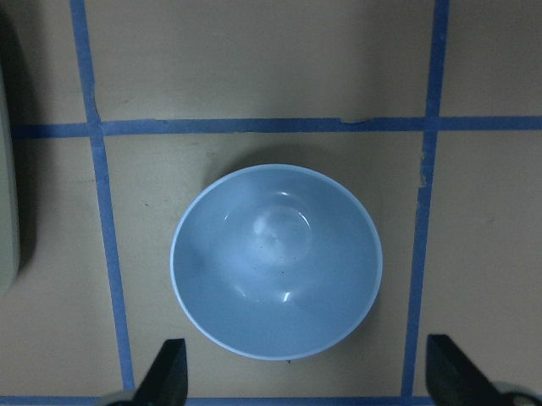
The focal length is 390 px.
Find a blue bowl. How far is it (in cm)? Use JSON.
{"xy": [275, 260], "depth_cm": 30.6}
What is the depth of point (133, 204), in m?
0.296
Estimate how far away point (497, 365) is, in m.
0.332
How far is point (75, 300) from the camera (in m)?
0.319
